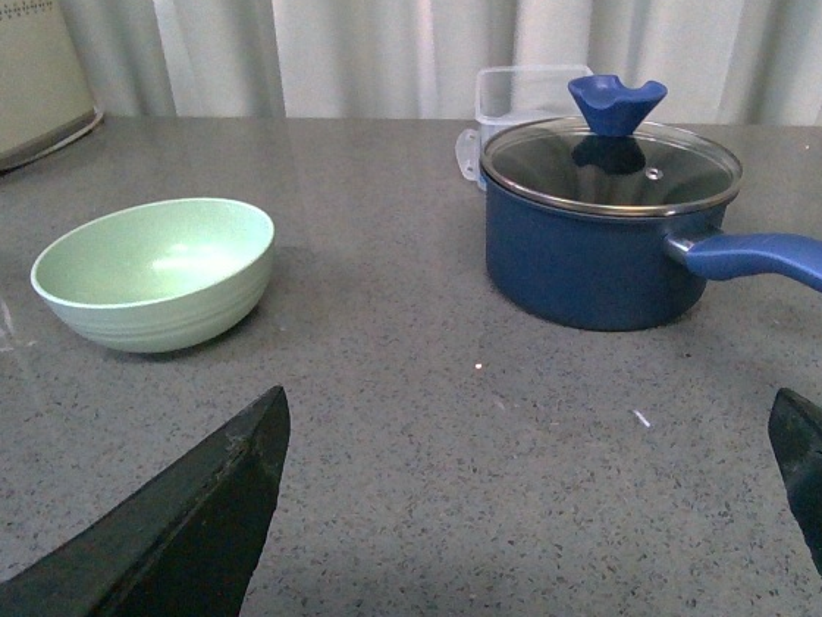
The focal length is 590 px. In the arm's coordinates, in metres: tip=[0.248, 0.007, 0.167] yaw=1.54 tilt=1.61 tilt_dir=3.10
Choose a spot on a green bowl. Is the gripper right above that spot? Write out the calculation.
Green bowl: pixel (156, 273)
Spot straight below the gripper: below the picture
Error right in the picture: about -0.231 m
Error up in the picture: about 0.281 m
Picture right, in the arm's axes = (cos(yaw), sin(yaw)) = (cos(1.54), sin(1.54)) = (0.031, 1.000)
Picture up, in the arm's axes = (-sin(yaw), cos(yaw)) = (-1.000, 0.031)
Move = error right * picture right + error up * picture up = -0.231 * (0.031, 1.000) + 0.281 * (-1.000, 0.031) = (-0.288, -0.222) m
New position = tip + move = (0.248, 0.007) + (-0.288, -0.222) = (-0.040, -0.215) m
Distance to move = sqrt((-0.288)^2 + (-0.222)^2) = 0.364 m
Lined up (within 0.02 m)? 0.364 >= 0.02, so no
